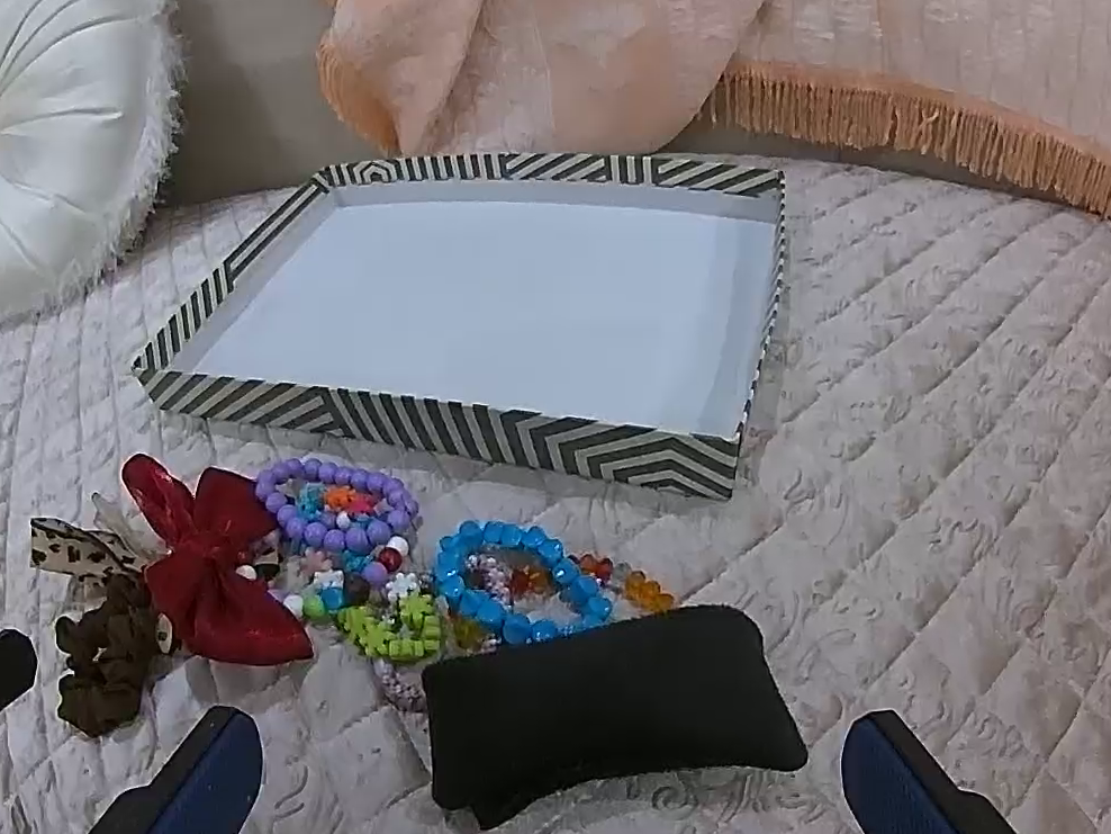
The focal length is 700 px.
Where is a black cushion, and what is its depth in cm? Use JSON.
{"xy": [656, 693], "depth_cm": 18.8}
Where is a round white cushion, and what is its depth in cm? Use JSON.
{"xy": [43, 134], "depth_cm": 40.7}
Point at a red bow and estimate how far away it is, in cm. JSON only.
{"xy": [225, 617], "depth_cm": 22.8}
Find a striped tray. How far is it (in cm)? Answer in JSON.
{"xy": [699, 465], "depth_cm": 25.5}
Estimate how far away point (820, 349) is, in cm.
31.5
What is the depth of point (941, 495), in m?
0.254
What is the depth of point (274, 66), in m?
0.496
